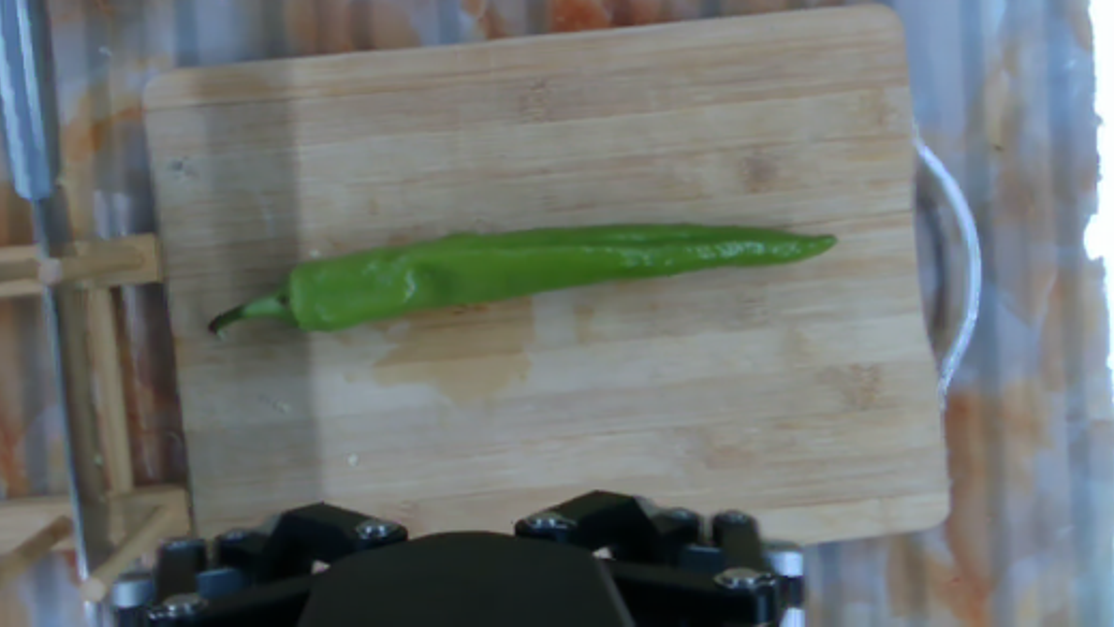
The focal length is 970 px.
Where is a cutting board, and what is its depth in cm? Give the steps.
Location: (722, 389)
Endpoints: (176, 335), (914, 267)
Size in the image = √((914 − 176)² + (335 − 267)²) = 741 px
Real size ≈ 33.2 cm
Distance = focal length × real size ÷ size in the image = 970 × 33.2 ÷ 741 = 43.5 cm
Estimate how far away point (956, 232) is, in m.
0.45
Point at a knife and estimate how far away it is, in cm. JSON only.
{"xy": [16, 24], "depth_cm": 34.5}
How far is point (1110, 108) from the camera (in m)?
0.46
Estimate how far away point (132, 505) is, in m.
0.44
